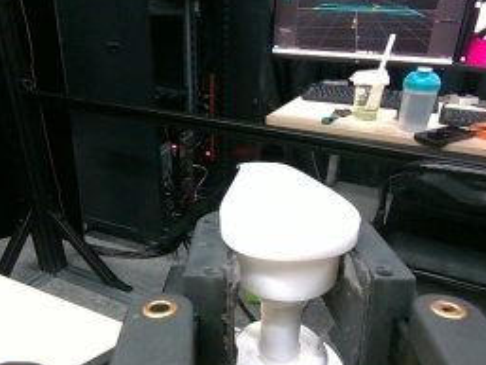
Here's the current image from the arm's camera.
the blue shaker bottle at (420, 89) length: 159 mm
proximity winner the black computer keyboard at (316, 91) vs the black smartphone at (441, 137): The black smartphone
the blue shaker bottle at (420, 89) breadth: 78 mm
